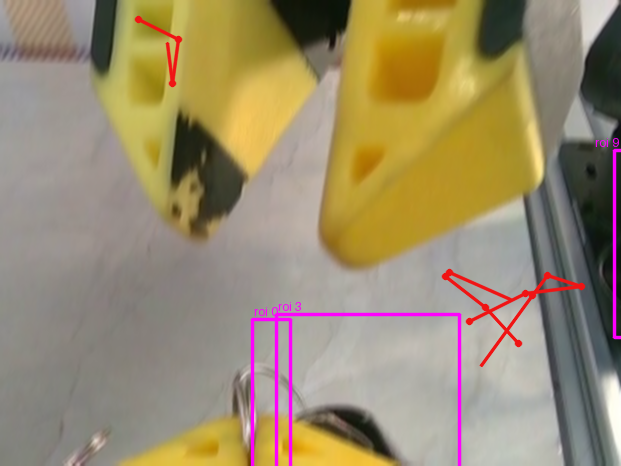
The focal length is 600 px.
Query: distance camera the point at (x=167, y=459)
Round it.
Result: about 0.08 metres
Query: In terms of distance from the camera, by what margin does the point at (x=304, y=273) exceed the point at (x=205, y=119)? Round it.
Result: about 0.26 metres
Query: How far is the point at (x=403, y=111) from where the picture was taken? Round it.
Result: about 0.09 metres
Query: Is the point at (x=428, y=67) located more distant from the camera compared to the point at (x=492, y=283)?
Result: no
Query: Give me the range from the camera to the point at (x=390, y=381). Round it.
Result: about 0.31 metres
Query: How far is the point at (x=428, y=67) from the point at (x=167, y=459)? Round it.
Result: about 0.07 metres
